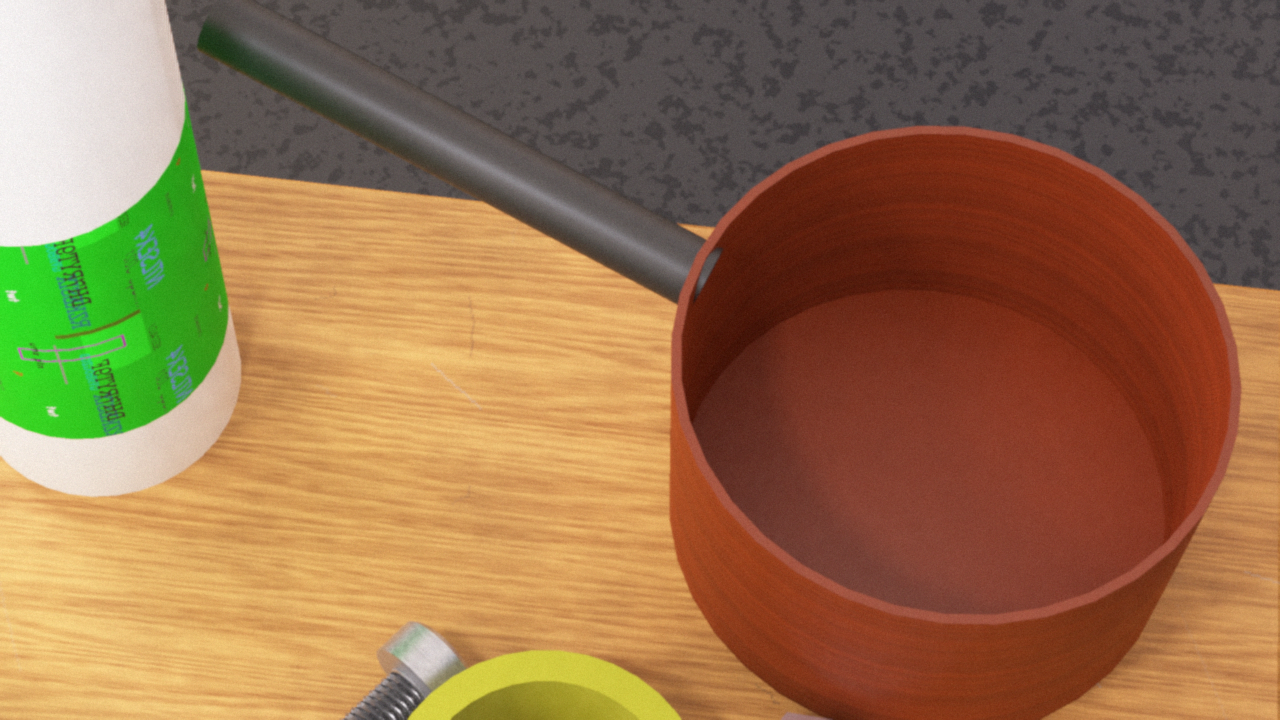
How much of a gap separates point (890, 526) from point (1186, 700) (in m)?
0.109

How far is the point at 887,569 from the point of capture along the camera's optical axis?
2.911ft

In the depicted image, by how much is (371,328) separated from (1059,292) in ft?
0.756

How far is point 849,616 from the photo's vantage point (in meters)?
0.792

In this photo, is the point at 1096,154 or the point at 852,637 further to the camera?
the point at 1096,154

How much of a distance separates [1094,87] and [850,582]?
104.2 centimetres

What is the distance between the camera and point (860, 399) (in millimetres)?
918

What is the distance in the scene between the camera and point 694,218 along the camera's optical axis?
180.8cm

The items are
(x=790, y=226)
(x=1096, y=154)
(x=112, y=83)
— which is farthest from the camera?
(x=1096, y=154)

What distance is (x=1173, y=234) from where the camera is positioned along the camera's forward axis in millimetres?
845

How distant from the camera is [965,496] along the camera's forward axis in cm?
90.1

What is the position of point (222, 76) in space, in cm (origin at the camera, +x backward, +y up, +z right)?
(-185.5, 19.1, -28.1)

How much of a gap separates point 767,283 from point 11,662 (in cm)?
27.0

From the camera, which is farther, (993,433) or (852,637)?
(993,433)

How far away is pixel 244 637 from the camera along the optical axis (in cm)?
87.5

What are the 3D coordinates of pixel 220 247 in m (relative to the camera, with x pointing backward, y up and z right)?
(-0.946, 0.039, -0.144)

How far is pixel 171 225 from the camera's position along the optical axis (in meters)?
0.797

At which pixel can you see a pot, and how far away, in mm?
[882, 390], 919 mm
